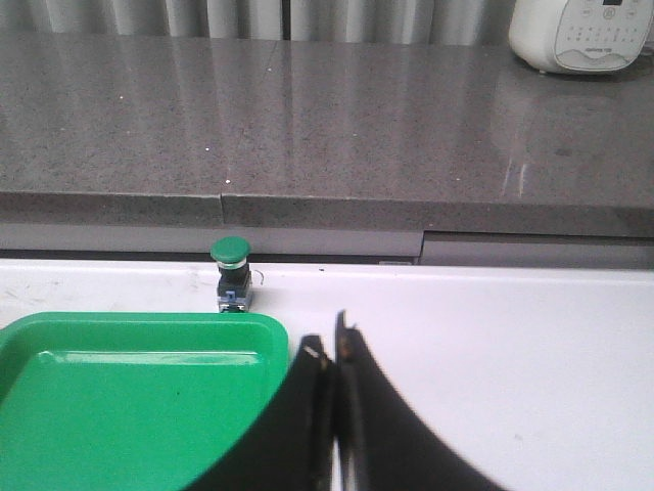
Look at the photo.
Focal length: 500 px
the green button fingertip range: 38.2 cm
